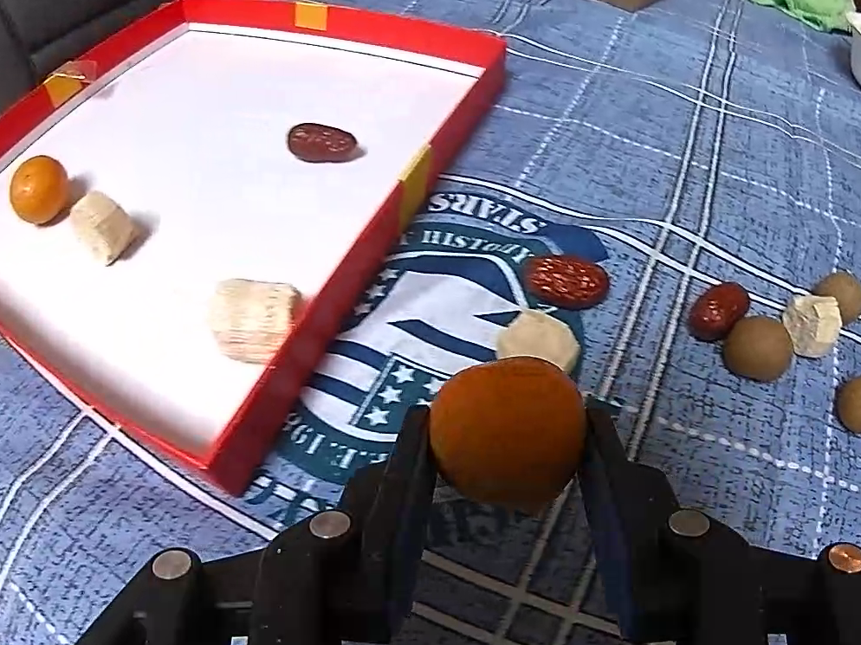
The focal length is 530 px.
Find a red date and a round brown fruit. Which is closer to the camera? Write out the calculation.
Red date: at (562, 280), depth ≈ 18.7 cm
Round brown fruit: at (504, 421), depth ≈ 10.1 cm
Depths: 10.1 < 18.7
Closer to the camera: round brown fruit
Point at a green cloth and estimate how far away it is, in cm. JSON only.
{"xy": [822, 6], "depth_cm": 46.5}
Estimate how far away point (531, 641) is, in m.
0.119
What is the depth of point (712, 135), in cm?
28.4
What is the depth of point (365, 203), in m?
0.217
